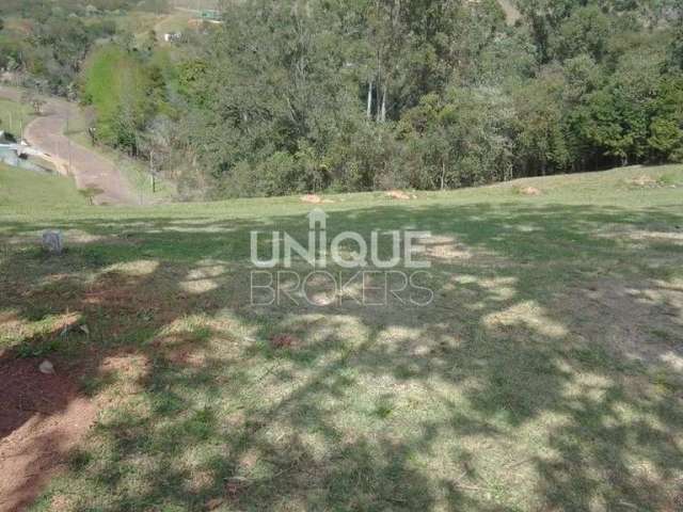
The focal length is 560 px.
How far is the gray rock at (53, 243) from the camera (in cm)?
459.4
